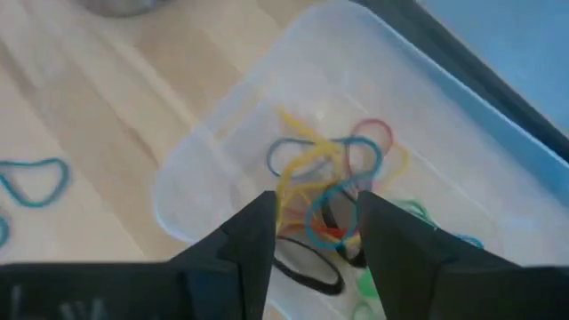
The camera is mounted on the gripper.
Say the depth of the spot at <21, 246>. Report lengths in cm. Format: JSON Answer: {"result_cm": 21.6}
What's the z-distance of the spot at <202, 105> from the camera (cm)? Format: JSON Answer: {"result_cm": 21.9}
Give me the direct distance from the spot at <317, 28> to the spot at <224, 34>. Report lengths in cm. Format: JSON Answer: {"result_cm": 7.2}
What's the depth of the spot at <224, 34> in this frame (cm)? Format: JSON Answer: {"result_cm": 22.5}
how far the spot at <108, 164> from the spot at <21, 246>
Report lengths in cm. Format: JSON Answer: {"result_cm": 8.9}
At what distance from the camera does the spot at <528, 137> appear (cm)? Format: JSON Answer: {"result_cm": 19.5}
